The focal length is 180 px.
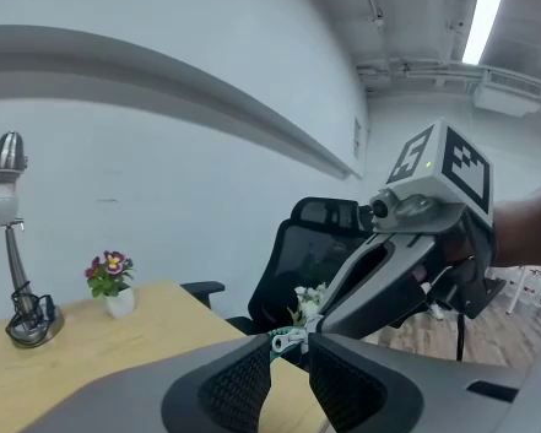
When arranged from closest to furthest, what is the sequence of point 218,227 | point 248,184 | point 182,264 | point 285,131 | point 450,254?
point 450,254, point 182,264, point 218,227, point 248,184, point 285,131

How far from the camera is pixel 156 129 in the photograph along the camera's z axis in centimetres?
66.9

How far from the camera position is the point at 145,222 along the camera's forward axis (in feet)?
2.21

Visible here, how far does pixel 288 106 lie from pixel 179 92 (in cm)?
65.2

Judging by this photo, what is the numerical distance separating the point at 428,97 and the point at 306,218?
348.5 cm

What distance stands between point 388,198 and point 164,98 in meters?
0.89

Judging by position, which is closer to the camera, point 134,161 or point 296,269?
point 134,161

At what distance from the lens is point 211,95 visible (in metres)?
0.81

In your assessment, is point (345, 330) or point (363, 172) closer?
point (345, 330)

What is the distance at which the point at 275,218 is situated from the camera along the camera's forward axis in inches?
53.42

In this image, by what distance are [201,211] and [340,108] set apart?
185.7 cm

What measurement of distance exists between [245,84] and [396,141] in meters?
2.98

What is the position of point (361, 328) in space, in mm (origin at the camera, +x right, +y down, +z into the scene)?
(60, 73, 99)

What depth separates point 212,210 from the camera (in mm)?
931

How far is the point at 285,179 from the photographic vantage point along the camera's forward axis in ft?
4.63

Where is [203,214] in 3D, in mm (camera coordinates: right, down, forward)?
(-328, -16, 884)

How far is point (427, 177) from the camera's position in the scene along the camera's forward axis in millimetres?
95

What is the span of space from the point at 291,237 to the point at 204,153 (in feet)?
1.96

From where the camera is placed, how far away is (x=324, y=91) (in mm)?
1489

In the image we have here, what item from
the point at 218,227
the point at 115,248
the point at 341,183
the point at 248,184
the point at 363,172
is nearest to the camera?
the point at 115,248

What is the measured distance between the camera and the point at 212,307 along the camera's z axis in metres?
0.95

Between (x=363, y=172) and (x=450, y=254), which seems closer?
(x=450, y=254)

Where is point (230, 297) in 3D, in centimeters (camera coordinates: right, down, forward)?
(-25.5, 48.9, 105.2)
